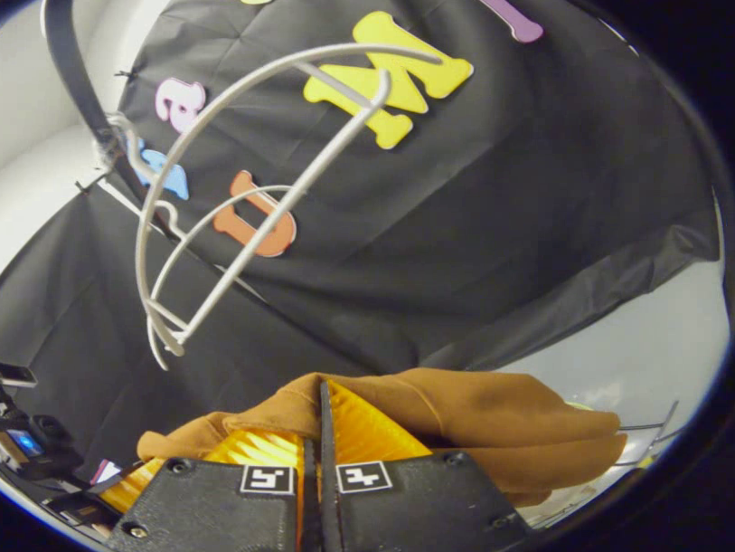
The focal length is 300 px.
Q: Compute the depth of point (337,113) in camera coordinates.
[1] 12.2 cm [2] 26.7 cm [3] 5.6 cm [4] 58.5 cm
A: 4
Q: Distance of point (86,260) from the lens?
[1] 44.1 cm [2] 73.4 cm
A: 2
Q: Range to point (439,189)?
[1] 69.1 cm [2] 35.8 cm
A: 1
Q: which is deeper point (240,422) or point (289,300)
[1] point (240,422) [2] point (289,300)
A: 2
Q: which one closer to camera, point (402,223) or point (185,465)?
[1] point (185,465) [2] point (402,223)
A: 1
